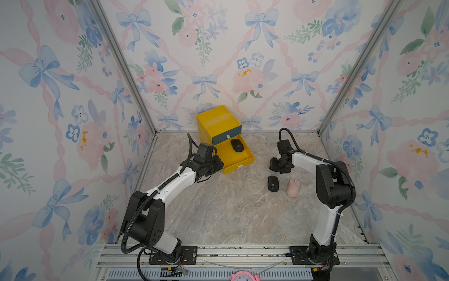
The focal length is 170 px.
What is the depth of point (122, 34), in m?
0.800
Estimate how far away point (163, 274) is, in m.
0.743
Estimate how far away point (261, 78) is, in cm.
98.0
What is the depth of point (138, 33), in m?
0.800
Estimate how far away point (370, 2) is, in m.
0.720
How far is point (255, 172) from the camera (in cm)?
102.8
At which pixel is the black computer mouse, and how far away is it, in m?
(273, 181), 0.978 m
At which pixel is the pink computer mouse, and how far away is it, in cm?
(292, 187), 94.2 cm
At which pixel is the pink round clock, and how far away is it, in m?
(240, 275), 0.691 m
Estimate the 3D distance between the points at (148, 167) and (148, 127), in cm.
29.2
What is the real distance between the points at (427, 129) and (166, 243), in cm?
96.7
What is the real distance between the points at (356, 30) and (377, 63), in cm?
17.9
